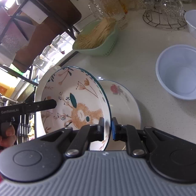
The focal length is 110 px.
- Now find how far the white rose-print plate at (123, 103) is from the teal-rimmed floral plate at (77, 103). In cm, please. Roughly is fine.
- It comes to 10cm.
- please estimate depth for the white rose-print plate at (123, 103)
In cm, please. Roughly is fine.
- It's roughly 23cm from the lens.
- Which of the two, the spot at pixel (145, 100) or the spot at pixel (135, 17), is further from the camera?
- That would be the spot at pixel (135, 17).
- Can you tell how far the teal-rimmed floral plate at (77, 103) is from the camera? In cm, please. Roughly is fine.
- 20cm from the camera.
